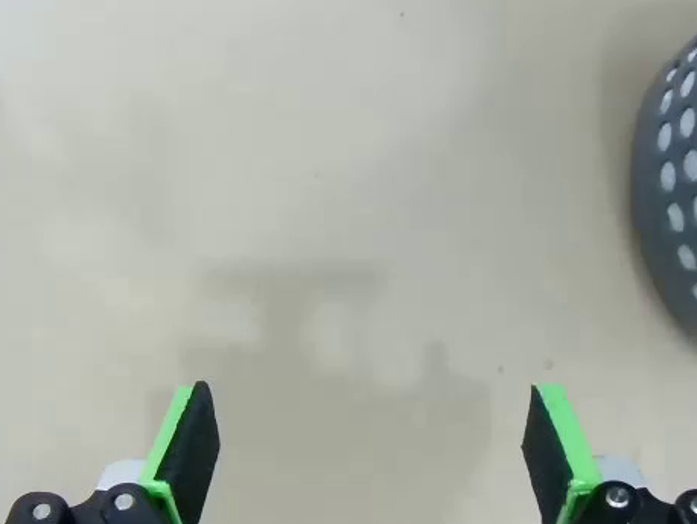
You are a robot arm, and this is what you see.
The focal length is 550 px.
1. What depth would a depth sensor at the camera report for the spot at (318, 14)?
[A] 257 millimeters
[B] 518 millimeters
A
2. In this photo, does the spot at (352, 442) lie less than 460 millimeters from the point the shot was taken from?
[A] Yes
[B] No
A
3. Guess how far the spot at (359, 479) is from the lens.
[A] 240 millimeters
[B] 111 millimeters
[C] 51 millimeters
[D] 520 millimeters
A
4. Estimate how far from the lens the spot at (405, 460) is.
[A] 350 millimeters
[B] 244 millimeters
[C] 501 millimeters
B
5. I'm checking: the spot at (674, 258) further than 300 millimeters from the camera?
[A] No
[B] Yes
A
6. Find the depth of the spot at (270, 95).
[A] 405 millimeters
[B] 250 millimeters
B
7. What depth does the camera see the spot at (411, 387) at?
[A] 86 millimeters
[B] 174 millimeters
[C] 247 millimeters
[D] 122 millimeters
C
